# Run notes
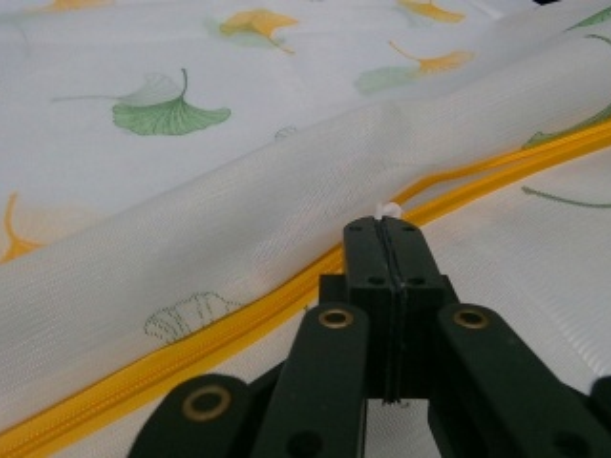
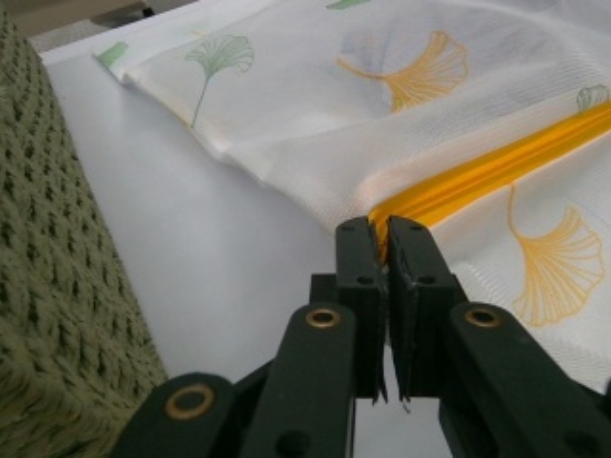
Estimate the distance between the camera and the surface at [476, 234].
Looks like 15.7 cm.
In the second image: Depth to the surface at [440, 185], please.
I'd estimate 14.6 cm.
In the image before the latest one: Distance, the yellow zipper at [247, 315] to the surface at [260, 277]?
Approximately 1.1 cm.
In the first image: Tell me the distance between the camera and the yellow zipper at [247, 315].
It's roughly 11.2 cm from the lens.
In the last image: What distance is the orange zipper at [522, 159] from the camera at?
The orange zipper at [522, 159] sits about 16.2 cm away.
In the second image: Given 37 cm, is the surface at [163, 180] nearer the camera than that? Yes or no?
yes
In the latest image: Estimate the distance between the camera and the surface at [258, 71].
28.9 cm.
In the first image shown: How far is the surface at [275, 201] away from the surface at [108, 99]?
About 14.3 cm, straight-line.
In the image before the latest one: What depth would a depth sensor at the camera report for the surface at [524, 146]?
Approximately 15.3 cm.
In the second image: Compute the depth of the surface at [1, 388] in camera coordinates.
Somewhere near 7.4 cm.
